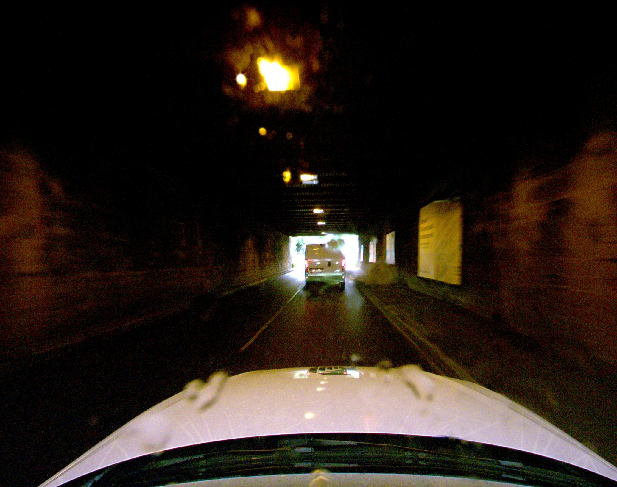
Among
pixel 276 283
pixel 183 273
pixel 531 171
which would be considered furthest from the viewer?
pixel 276 283

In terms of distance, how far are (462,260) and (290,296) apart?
6.58 m

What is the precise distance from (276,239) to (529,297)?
81.1 feet

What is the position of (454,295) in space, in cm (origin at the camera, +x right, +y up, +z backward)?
(401, -141, -754)

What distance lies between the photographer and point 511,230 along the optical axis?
521cm

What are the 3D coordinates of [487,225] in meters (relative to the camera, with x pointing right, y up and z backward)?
(3.92, 0.38, -6.06)

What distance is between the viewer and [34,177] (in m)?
5.61

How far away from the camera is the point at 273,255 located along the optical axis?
85.9 feet

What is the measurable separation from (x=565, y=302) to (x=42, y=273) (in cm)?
871

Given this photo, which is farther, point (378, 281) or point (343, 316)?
point (378, 281)

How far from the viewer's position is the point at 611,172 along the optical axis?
3295 millimetres

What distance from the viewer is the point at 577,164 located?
12.5ft

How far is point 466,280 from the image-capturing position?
6920 millimetres

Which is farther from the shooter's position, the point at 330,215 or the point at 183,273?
the point at 330,215

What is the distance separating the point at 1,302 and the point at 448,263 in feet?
30.6

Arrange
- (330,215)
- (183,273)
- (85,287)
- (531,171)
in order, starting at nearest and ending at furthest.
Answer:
1. (531,171)
2. (85,287)
3. (183,273)
4. (330,215)

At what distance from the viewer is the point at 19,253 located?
524cm

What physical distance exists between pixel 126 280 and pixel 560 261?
912cm

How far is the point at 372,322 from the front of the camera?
6.54m

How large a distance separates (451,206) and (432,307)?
287 centimetres

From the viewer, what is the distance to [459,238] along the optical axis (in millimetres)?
7311

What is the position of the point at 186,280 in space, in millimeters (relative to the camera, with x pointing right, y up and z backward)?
(-4336, -1332, -10677)

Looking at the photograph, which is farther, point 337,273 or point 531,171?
point 337,273
